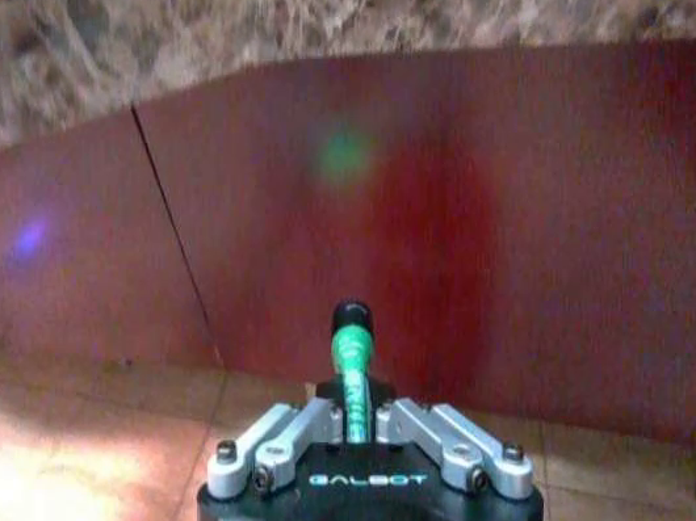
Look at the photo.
Depth comparison between the dark red cabinet panel at (460, 221) and point (133, 210): which is farther?

Point (133, 210)

Report the depth value at point (468, 190).

15.9 in

Point (126, 183) closer than 30 in to the lens?

Yes

Estimate depth: point (665, 51).

12.4 in

distance from camera to point (687, 276)?

15.9 in

What is the depth value of point (150, 120)?

17.3 in

Distance of point (292, 205) from the lens?

18.0 in

need distance point (665, 51) to the dark red cabinet panel at (460, 221)

7.2 in

